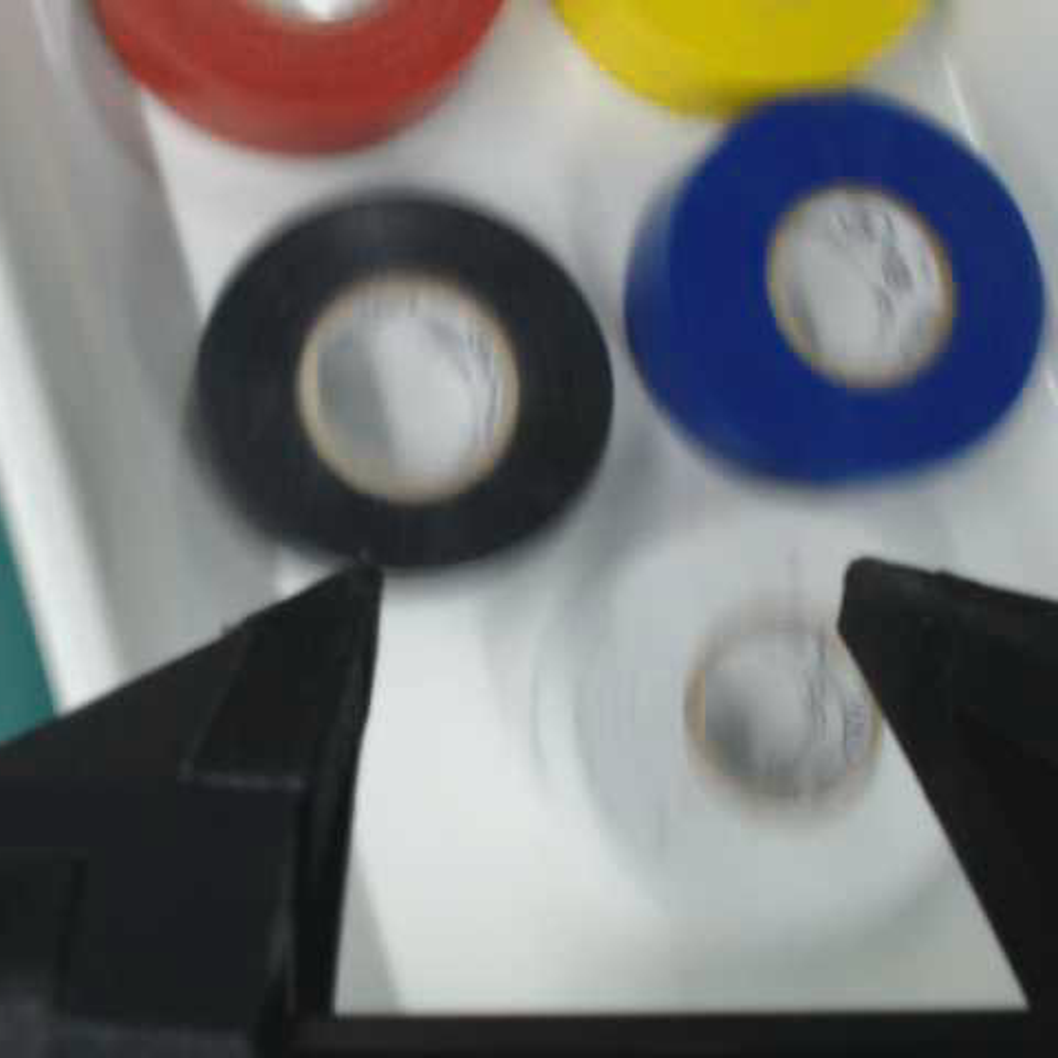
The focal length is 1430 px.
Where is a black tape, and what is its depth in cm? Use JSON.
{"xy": [349, 243], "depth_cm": 23.4}
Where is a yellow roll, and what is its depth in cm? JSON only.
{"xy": [708, 56], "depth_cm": 25.3}
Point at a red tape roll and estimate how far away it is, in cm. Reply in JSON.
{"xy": [276, 82], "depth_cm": 23.9}
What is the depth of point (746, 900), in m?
0.250
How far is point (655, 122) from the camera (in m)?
0.270
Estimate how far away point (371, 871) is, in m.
0.249
